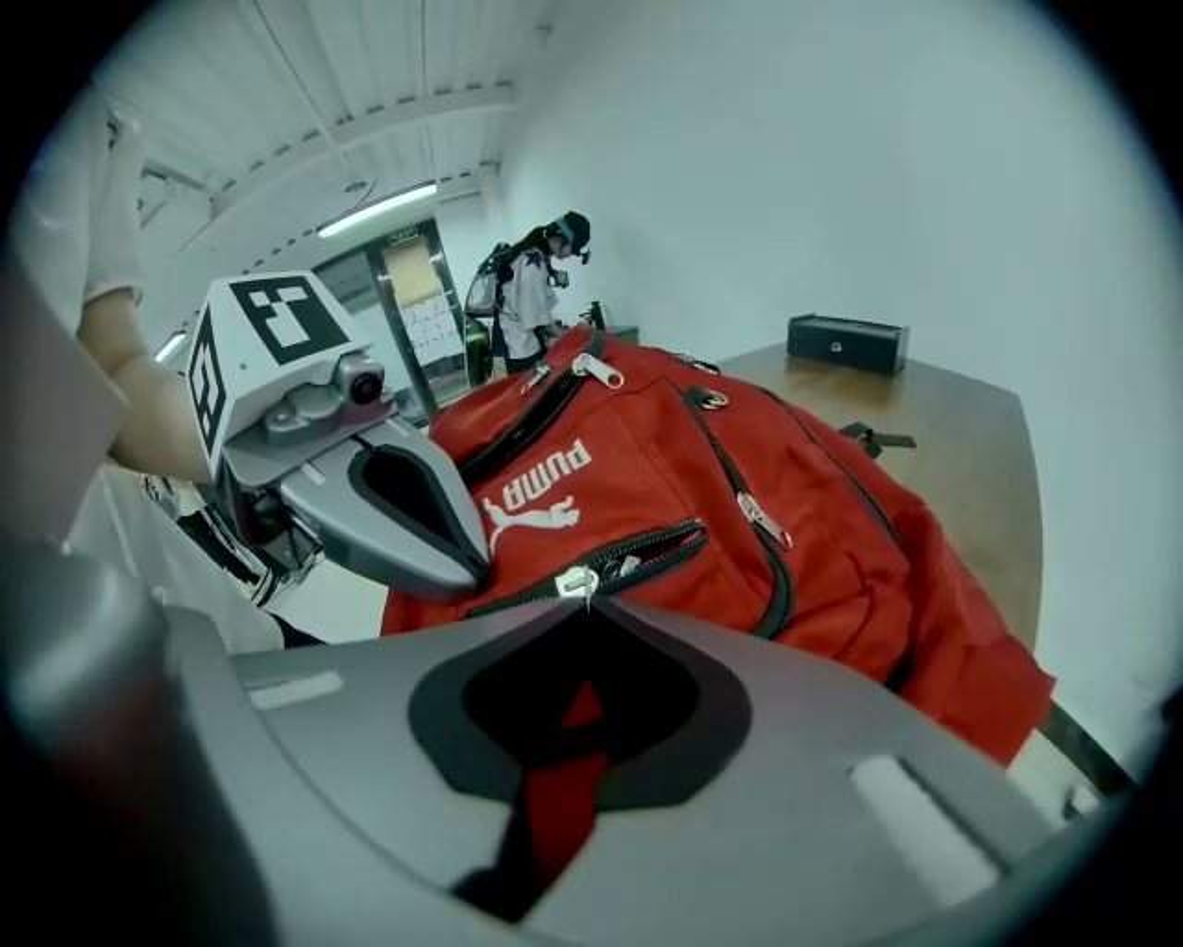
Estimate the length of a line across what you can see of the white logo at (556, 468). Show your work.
Physical size ≈ 6.1 cm
Edges: (504, 502), (586, 449)
Size in the image = √((586 − 504)² + (502 − 449)²) = 98 px
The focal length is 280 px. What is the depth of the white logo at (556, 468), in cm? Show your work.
Distance = focal length × physical size / size in the image = 280 × 6.1 / 98 = 17.4 cm
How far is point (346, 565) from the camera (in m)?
0.100
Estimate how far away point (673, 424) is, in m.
0.168
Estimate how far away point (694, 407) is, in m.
0.175
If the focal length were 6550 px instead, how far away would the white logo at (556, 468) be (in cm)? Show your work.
Distance = focal length × physical size / size in the image = 6550 × 6.1 / 98 = 407.7 cm
